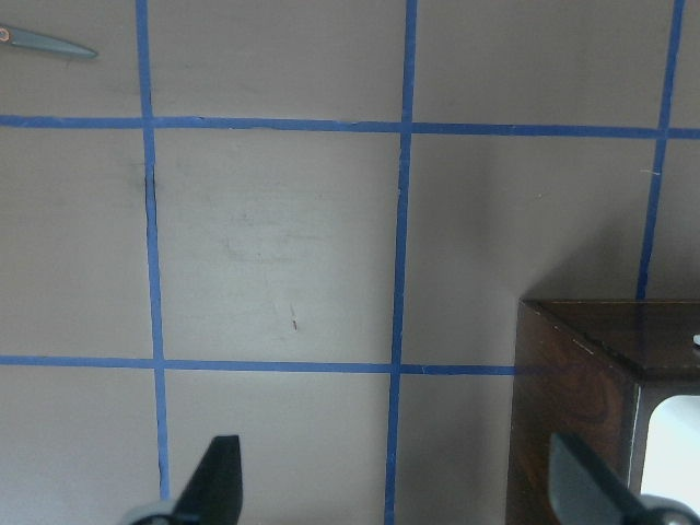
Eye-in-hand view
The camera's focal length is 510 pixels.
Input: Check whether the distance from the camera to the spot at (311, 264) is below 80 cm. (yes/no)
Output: Yes
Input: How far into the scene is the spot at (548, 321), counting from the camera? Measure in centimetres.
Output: 43.4 cm
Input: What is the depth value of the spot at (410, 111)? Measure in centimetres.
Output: 47.0 cm
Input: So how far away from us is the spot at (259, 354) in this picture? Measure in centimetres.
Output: 51.3 cm
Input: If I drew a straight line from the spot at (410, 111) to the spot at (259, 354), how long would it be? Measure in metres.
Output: 0.281 m
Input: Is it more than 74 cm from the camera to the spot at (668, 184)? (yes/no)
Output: No
